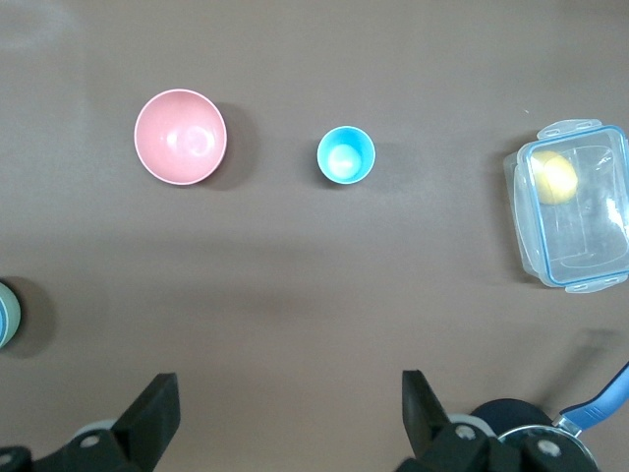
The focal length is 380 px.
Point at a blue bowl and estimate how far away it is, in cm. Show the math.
Location: (346, 152)
Edge pixels: (346, 126), (346, 183)
Apparent size = 183 − 126 = 57 px
Physical size ≈ 8.5 cm
Distance from the camera = focal length × physical size ÷ apparent size = 380 × 8.5 ÷ 57 = 56.7 cm
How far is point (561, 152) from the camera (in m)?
0.524
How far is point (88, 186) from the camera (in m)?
0.607
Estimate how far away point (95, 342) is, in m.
0.627
